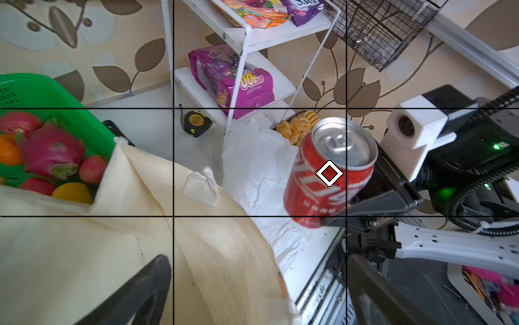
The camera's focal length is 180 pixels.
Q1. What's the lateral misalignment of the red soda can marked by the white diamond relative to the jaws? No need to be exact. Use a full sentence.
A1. The left/right gap between the gripper fingers and the red soda can marked by the white diamond measures 58 millimetres right.

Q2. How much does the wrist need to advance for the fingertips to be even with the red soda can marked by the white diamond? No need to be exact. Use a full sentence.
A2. Looking down the gripper's axis, the fingertips are behind the red soda can marked by the white diamond by 64 millimetres.

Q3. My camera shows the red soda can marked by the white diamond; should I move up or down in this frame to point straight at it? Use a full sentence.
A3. To line up on the red soda can marked by the white diamond, the camera view shows the gripper should go up.

